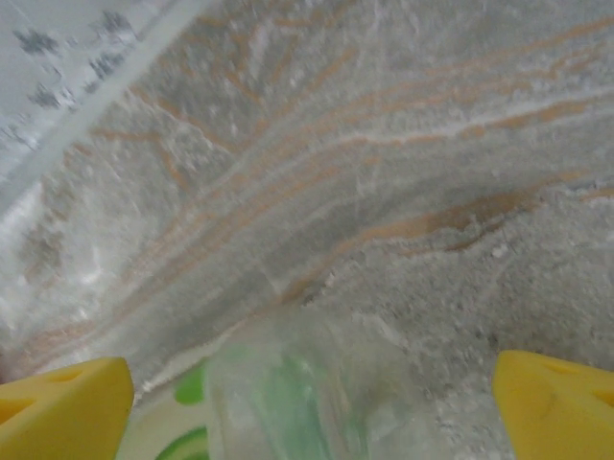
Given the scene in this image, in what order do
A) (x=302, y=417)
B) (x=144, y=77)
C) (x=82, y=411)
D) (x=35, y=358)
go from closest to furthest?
(x=82, y=411), (x=302, y=417), (x=144, y=77), (x=35, y=358)

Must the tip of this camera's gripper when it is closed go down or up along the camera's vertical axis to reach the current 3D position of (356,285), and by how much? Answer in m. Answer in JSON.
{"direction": "up", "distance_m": 0.019}

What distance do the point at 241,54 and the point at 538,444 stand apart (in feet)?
0.46

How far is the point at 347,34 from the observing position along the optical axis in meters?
0.12

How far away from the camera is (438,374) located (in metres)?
0.11

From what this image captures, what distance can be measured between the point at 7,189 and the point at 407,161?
204 mm

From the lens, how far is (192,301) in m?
0.14

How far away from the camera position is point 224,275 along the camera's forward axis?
134 millimetres

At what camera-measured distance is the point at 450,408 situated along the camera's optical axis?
0.346 ft

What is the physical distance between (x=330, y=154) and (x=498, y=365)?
0.07 meters

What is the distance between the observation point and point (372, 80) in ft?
0.37

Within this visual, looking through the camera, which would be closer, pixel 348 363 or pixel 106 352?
pixel 348 363

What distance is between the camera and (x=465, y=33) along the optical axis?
4.07 inches

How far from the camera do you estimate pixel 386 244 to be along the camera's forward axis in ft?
0.37

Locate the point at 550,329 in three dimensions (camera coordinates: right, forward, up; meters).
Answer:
(0.063, 0.096, -0.026)

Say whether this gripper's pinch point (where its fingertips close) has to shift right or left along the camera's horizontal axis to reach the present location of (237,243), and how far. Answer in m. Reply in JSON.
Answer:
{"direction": "left", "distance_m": 0.026}

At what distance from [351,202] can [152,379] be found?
10.7 cm

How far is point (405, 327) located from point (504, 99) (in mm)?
69

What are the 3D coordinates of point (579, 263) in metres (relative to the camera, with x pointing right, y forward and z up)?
(0.068, 0.093, -0.008)

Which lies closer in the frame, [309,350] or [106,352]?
[309,350]

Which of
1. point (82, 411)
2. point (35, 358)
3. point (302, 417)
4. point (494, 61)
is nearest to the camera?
point (82, 411)

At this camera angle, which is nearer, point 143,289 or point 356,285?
point 356,285

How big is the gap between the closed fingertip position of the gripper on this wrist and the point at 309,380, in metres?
0.03

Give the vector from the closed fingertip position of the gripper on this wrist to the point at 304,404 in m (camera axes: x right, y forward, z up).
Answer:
(-0.002, 0.028, -0.021)

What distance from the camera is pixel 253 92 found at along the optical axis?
13.0 cm

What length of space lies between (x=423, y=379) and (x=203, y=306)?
3.13 inches

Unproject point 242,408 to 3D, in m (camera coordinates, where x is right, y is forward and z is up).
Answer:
(-0.023, 0.132, -0.063)
